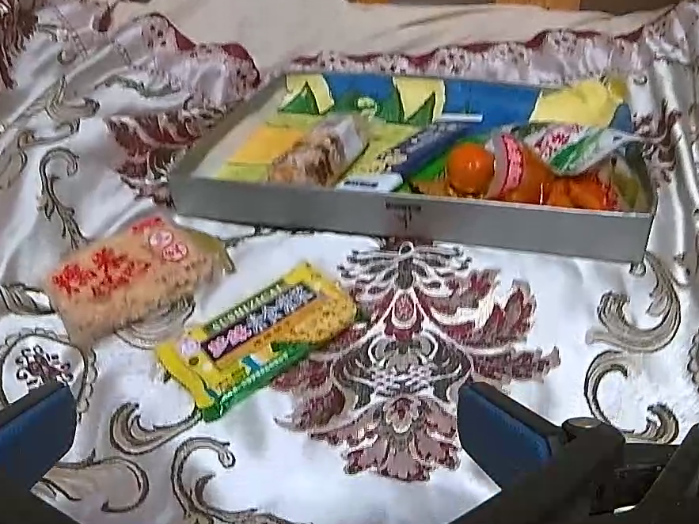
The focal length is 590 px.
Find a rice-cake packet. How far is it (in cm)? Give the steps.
Pixel: (126, 282)
Opposite edges: (57, 312), (214, 238)
Size in pixels = √((214 − 57)² + (312 − 238)²) = 174 px
Real size ≈ 10.8 cm
Depth = focal length × real size / size in pixels = 590 × 10.8 / 174 = 36.6 cm
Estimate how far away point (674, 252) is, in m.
0.332
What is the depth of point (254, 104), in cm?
57.7
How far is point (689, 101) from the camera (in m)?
0.458
